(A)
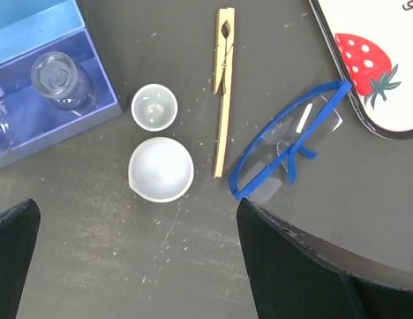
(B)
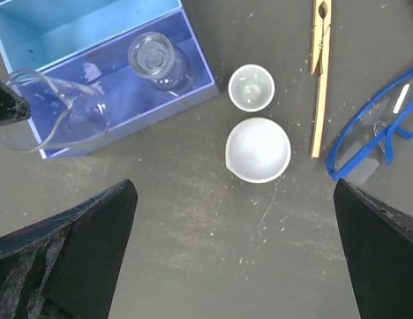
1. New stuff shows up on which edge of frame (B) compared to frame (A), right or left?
Left.
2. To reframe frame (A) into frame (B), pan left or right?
Left.
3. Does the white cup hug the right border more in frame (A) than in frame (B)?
No.
